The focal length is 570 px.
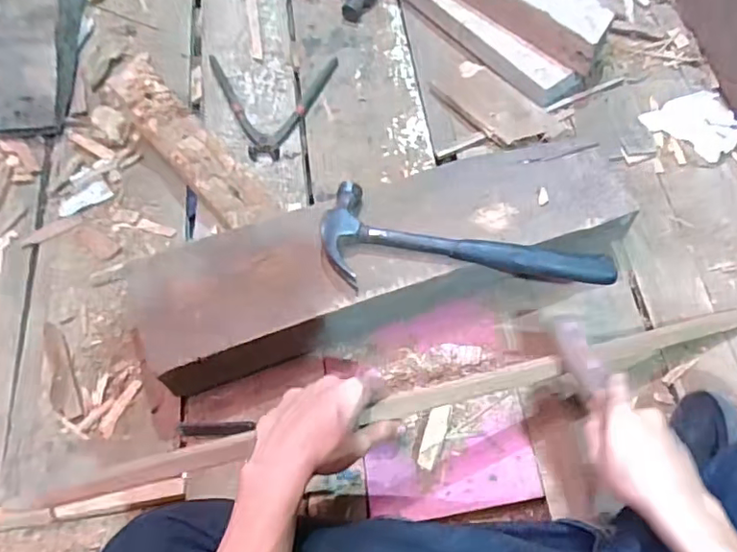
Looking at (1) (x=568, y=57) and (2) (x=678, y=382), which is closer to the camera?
(2) (x=678, y=382)

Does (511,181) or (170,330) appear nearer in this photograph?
(170,330)

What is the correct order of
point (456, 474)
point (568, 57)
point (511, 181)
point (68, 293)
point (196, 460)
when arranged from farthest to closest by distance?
point (568, 57) > point (68, 293) > point (511, 181) > point (456, 474) > point (196, 460)

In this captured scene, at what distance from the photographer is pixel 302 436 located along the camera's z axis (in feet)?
1.45

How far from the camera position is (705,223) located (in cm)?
75.9

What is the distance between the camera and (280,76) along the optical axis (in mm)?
942

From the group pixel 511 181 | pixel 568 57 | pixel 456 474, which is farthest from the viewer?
pixel 568 57

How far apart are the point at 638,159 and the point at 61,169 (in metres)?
0.81

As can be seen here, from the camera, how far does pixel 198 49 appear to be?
99.1cm

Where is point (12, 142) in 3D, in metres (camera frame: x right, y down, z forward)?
(-0.492, -0.181, 0.899)

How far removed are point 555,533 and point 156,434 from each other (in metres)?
0.44

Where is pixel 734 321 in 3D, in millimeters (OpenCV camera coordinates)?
(457, 56, 662)

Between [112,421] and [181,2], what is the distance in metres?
0.73

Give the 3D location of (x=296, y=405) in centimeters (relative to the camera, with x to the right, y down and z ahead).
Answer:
(-5.8, 10.9, 48.0)

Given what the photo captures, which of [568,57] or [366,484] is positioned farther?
[568,57]

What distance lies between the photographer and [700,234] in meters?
0.75

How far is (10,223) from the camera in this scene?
2.696 feet

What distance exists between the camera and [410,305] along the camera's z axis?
2.301ft

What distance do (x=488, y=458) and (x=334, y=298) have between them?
24.6cm

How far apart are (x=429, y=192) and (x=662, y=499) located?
1.403 ft

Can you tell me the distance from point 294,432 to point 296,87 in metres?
0.63

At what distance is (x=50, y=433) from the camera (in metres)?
0.66

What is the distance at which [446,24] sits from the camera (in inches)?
37.89
